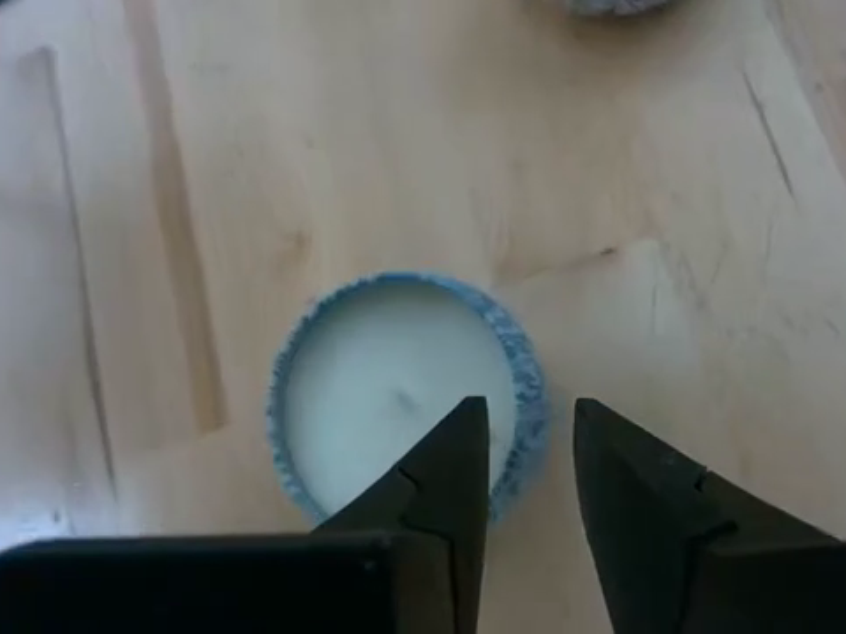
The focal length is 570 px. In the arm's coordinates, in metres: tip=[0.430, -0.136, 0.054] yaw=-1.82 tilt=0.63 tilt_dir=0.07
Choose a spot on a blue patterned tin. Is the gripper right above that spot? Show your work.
Blue patterned tin: pixel (404, 418)
Spot straight below the gripper: (537, 422)
Error right in the picture ≈ -0.028 m
Error up in the picture ≈ 0.002 m
Picture right, in the arm's axes = (cos(yaw), sin(yaw)) = (cos(-1.82), sin(-1.82)) = (-0.247, -0.969)
Picture up, in the arm's axes = (-sin(yaw), cos(yaw)) = (0.969, -0.247)
Move = error right · picture right + error up · picture up = -0.028 · (-0.247, -0.969) + 0.002 · (0.969, -0.247) = (0.009, 0.027) m
Goal = tip + move = (0.430, -0.136) + (0.009, 0.027) = (0.439, -0.109) m
Length of the move = √(0.009² + 0.027²) = 0.028 m
Lined up (within 0.02 m)? 0.028 ≥ 0.02, so no
